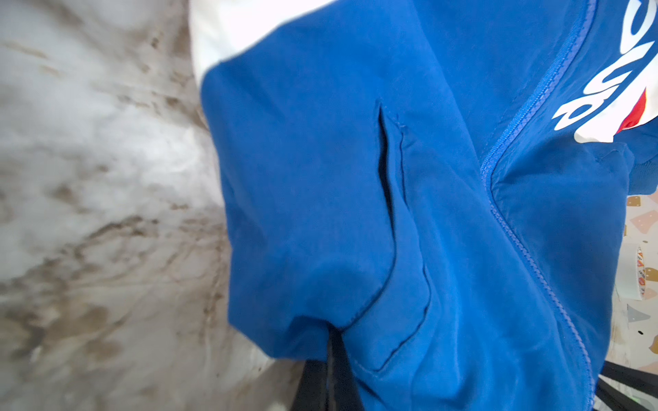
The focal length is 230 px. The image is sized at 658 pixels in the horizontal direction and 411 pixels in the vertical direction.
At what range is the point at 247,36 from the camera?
7.8 centimetres

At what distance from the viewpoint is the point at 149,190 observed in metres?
0.073

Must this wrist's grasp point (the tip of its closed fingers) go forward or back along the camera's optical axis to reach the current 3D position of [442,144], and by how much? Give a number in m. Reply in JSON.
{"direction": "forward", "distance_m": 0.029}

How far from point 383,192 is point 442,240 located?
43 millimetres

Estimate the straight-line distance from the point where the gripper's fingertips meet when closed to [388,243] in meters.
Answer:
0.049

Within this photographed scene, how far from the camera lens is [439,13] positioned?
116mm

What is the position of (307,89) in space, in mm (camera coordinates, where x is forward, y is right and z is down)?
(85, -6, -44)

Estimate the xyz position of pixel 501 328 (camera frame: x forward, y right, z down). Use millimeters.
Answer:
(123, 95, 56)

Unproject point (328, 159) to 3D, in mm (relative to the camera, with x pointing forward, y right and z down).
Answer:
(89, 1, -21)

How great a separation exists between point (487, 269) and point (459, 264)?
18mm

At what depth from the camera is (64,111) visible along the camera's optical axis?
0.064 metres

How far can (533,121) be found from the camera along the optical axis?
0.158 metres

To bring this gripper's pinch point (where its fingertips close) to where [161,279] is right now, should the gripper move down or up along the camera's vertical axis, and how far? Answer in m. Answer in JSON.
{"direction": "up", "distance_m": 0.032}

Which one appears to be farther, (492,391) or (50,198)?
(492,391)

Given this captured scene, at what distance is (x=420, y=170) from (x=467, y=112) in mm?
60

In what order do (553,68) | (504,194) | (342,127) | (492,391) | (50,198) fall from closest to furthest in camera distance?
(50,198), (342,127), (492,391), (553,68), (504,194)

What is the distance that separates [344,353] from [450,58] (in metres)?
0.147

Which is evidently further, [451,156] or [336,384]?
[451,156]

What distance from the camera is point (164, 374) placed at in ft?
0.237

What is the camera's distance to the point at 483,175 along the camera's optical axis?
16.0cm

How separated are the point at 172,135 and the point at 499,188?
0.211 meters

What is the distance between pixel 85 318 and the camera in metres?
0.064

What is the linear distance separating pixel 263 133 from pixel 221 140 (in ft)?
0.048

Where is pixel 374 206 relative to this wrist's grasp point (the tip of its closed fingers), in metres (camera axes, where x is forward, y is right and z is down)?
(0.002, 0.021, -0.055)

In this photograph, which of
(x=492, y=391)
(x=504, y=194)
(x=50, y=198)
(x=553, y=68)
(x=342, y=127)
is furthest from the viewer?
(x=504, y=194)

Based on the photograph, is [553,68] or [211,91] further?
[553,68]

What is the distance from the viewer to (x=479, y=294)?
12.2 cm
